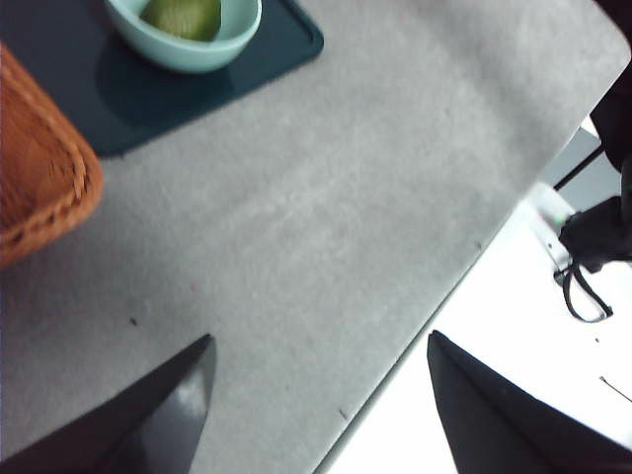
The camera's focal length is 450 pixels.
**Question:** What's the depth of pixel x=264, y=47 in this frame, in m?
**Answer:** 0.432m.

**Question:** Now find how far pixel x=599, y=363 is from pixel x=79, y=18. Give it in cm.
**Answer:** 57.3cm.

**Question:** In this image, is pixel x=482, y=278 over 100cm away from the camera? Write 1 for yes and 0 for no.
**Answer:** 0

